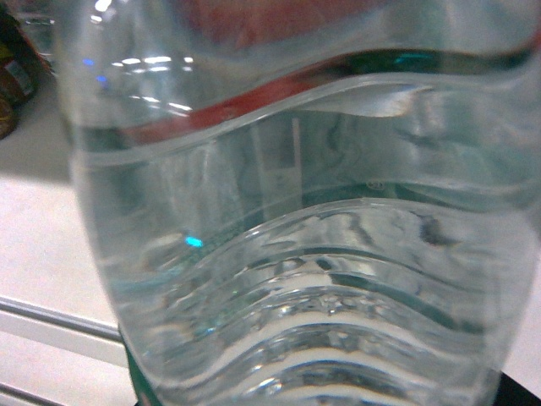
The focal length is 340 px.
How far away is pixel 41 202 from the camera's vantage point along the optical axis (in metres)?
0.303

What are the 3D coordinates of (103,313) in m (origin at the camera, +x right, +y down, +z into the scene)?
(-0.119, 0.070, 0.231)

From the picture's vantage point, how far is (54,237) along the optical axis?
0.908 ft

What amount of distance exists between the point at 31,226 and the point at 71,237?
0.046m

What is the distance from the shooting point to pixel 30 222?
29.1 centimetres

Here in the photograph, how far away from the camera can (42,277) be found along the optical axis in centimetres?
25.4

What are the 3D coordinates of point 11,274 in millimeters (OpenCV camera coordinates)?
(-205, 48, 260)

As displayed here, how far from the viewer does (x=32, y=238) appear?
0.279m

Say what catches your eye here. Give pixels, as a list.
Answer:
- held water bottle [296,254]

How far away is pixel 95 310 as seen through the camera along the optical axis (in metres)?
0.232

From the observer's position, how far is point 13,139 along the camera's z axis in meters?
0.374

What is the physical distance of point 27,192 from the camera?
0.315 metres
